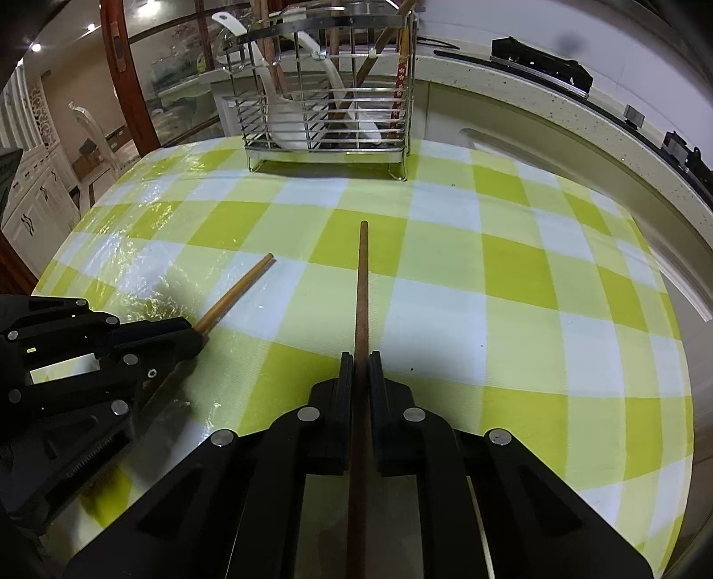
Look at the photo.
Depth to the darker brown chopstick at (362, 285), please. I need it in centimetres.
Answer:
I'd say 16.2 cm.
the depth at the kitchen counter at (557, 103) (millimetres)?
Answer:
Estimated at 203 mm.
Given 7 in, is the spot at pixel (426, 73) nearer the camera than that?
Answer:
no
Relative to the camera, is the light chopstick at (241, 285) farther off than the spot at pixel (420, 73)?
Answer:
no
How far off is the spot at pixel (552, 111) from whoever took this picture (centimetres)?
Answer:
21.6 cm or so.
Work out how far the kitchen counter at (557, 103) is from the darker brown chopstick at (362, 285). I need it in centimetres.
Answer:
33.1 cm or so.
